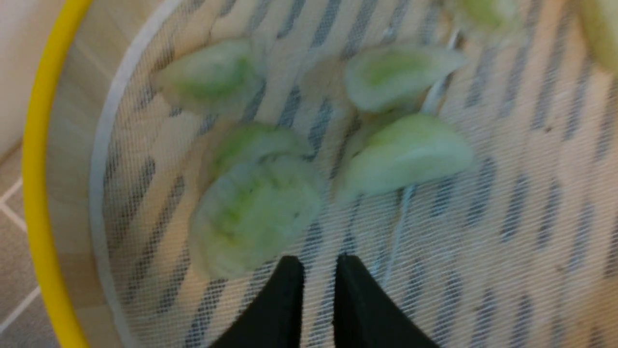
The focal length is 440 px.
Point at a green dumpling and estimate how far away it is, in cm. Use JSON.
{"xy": [256, 213], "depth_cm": 15.2}
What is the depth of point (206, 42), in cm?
18.6
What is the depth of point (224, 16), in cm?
19.2
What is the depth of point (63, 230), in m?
0.135
